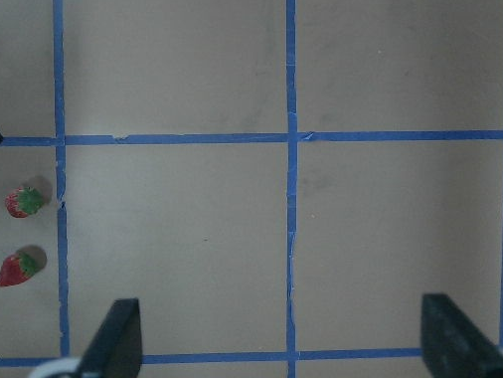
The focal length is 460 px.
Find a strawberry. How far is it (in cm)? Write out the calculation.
Pixel: (24, 201)
Endpoints: (17, 188), (30, 214)
Size in pixels = √((30 - 17)² + (214 - 188)²) = 29 px
True size ≈ 3.0 cm
Distance = focal length · true size / size in pixels = 460 · 3.0 / 29 = 47.6 cm
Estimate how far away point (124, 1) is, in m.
0.48
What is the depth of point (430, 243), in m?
0.50
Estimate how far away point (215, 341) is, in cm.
50.0
